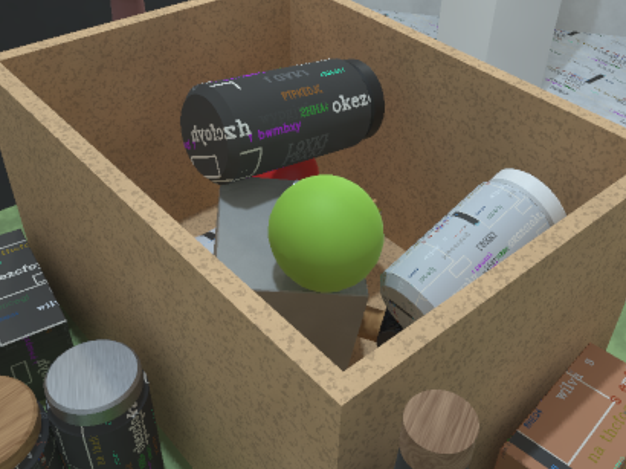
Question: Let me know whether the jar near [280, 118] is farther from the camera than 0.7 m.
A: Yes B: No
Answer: B: No

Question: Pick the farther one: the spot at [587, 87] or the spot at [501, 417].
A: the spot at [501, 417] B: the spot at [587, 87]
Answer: B: the spot at [587, 87]

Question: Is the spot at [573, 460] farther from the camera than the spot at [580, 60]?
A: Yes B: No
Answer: B: No

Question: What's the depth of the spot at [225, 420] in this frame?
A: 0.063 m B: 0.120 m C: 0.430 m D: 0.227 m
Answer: C: 0.430 m

